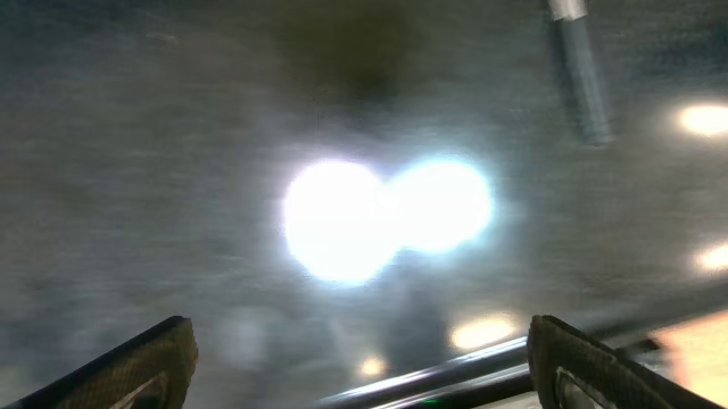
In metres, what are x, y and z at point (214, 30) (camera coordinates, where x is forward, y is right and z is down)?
(0.236, -0.094, -0.113)

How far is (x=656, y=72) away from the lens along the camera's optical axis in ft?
0.759

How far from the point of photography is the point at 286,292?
0.288m

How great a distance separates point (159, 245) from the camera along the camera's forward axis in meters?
0.282

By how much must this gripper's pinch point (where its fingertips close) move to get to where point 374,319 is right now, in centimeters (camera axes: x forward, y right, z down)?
(19.2, 1.0, 5.7)

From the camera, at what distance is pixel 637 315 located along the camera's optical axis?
0.280 meters

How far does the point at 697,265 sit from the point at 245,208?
0.329 m

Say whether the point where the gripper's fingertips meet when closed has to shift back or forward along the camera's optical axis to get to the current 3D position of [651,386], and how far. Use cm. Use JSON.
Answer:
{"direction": "back", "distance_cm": 3.6}

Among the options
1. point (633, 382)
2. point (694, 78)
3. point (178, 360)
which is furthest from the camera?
point (694, 78)

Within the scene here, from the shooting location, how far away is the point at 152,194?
0.886 ft

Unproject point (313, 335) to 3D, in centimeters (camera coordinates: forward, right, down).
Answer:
(29.8, -3.9, 10.3)

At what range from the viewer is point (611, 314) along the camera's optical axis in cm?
28.1

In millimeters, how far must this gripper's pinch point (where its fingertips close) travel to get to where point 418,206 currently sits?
171

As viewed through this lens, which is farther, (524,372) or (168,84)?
(524,372)

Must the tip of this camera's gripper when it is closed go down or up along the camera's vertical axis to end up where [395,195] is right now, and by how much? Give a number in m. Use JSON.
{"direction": "up", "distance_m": 0.039}

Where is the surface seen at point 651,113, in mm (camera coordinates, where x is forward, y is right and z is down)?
(238, 186, -61)

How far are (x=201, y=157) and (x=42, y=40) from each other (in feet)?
0.406

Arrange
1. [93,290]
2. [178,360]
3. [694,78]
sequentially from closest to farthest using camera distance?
[178,360]
[694,78]
[93,290]

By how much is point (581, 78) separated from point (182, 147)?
268 mm

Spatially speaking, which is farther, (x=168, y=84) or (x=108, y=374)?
(x=168, y=84)

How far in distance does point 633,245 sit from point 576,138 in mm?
93

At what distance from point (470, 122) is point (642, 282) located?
17.7cm

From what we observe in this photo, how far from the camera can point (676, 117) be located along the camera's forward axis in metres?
0.238

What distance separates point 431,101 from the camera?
0.242 m

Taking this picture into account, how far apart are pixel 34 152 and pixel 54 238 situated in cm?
6.6

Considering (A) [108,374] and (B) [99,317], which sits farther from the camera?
(B) [99,317]

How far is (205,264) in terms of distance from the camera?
284 millimetres
